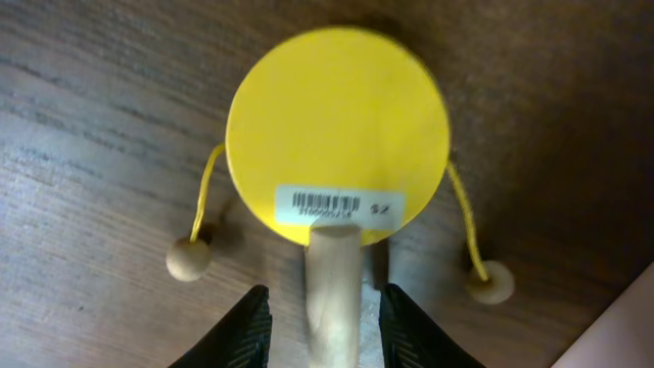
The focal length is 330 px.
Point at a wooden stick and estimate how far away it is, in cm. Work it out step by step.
Position in the image: (332, 264)
Edge pixels: (307, 296), (360, 296)
Span in the image = 360 − 307 = 53 px
True span ≈ 1.3 cm
Distance = focal length × true span / span in the image = 330 × 1.3 / 53 = 8.1 cm
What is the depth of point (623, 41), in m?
0.074
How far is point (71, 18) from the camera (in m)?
0.074
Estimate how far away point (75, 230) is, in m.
0.095
